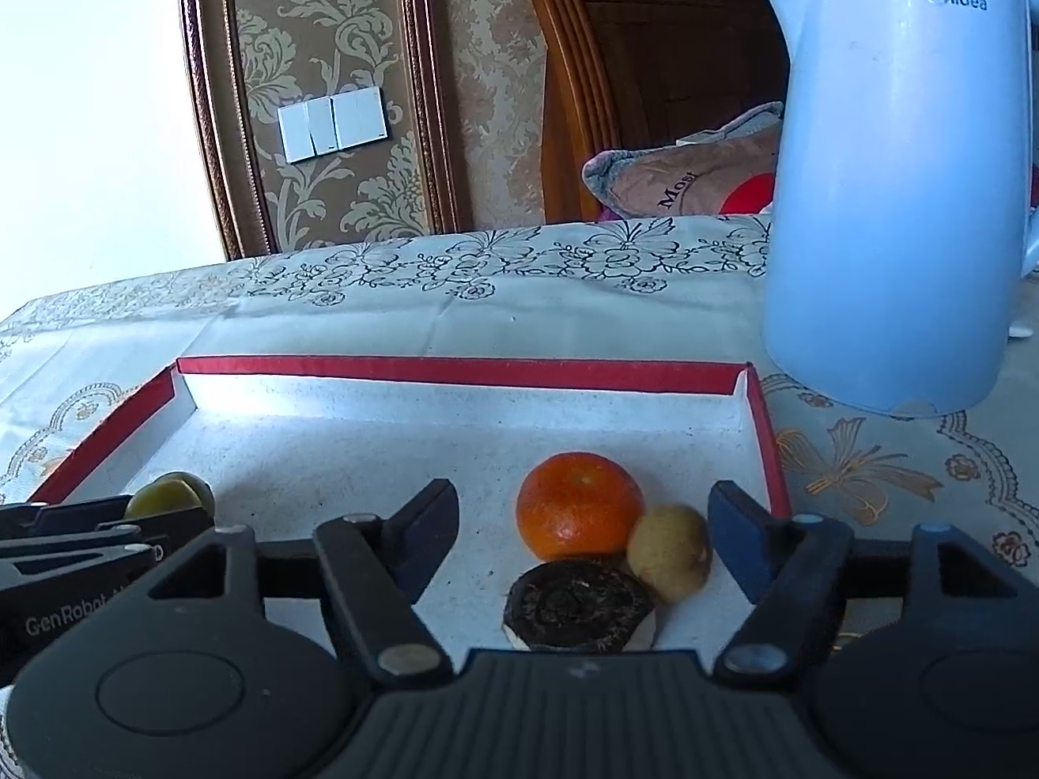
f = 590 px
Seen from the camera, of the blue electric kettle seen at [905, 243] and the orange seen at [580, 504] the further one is the blue electric kettle.
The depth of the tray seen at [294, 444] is 27 centimetres.
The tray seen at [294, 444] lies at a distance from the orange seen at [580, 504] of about 17 centimetres.
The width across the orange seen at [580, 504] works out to 4 centimetres.
